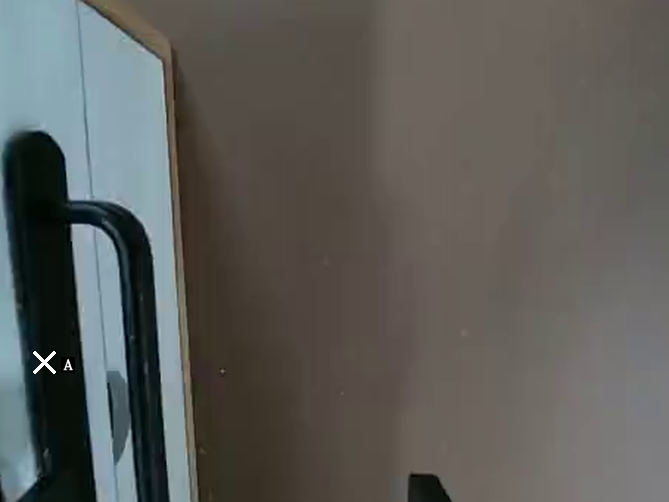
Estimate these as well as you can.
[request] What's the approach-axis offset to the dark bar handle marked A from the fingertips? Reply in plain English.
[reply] 0.6 centimeters from the fingertips.
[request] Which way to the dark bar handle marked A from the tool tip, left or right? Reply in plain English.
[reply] Pretty sure it's left.
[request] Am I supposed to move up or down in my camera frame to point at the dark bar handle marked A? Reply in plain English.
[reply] Up from the camera's view.
